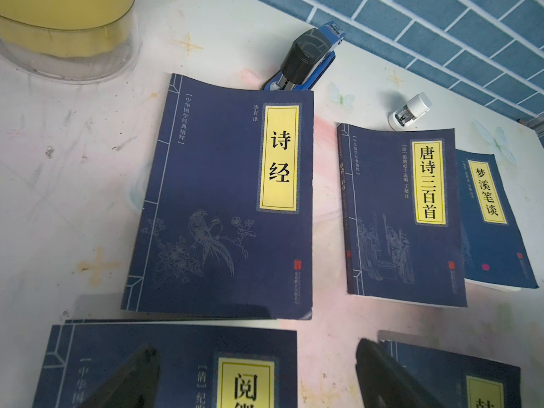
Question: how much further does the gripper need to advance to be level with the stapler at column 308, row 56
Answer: About 176 millimetres along the axis.

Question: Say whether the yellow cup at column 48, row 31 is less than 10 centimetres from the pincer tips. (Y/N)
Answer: N

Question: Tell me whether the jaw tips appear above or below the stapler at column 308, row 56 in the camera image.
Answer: The jaw tips appear below the stapler at column 308, row 56 in the camera image.

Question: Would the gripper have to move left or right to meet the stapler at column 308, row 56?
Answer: The answer is right.

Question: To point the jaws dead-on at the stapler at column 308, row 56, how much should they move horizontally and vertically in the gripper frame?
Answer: You'd move 43 millimetres right and 108 millimetres up.

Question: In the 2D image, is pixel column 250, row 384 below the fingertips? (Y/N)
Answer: Y.

